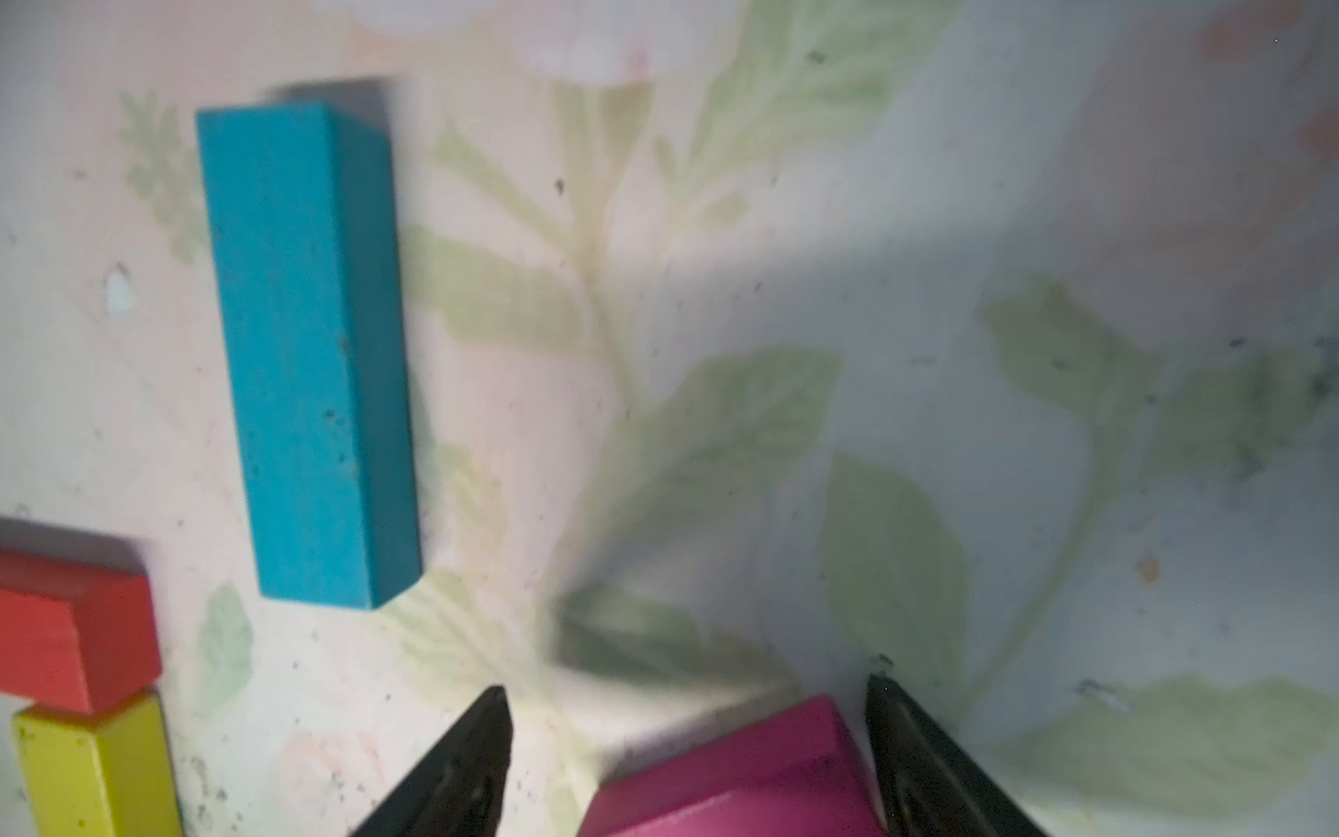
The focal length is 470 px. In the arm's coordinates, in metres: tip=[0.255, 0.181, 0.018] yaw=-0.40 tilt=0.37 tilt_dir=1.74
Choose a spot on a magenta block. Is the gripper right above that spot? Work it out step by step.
Magenta block: at (733, 767)
Going straight down, the gripper lands at: (681, 677)
Offset right in the image: about 0.012 m
Offset up in the image: about -0.012 m
Image right, in the arm's axes = (cos(yaw), sin(yaw)) = (cos(-0.40), sin(-0.40)) = (0.921, -0.389)
Image up, in the arm's axes = (-sin(yaw), cos(yaw)) = (0.389, 0.921)
Move = offset right * image right + offset up * image up = 0.012 * (0.921, -0.389) + (-0.012) * (0.389, 0.921) = (0.006, -0.016) m
New position = tip + move = (0.255, 0.181) + (0.006, -0.016) = (0.261, 0.165) m
Distance to move = sqrt(0.006^2 + (-0.016)^2) = 0.017 m
Lined up (within 0.02 m)? 0.017 < 0.02, so yes
